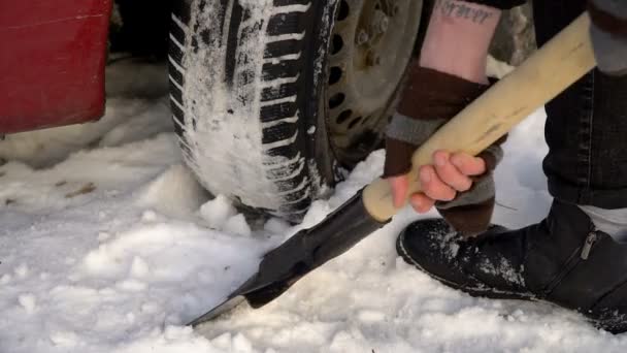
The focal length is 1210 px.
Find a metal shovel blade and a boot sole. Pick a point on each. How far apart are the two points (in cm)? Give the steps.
Metal shovel blade: at (301, 257), depth ≈ 136.2 cm
Boot sole: at (503, 294), depth ≈ 144.1 cm
Difference across the image ≈ 24.5 cm
Depth difference = 144.1 - 136.2 = 7.9 cm
Straight-line distance = √(difference across the image² + depth difference²) = √(24.5² + 7.9²) = 25.7 cm
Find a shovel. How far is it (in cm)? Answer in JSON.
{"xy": [450, 137], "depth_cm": 115.0}
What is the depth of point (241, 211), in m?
1.57
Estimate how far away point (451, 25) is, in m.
1.17
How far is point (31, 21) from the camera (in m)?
1.25
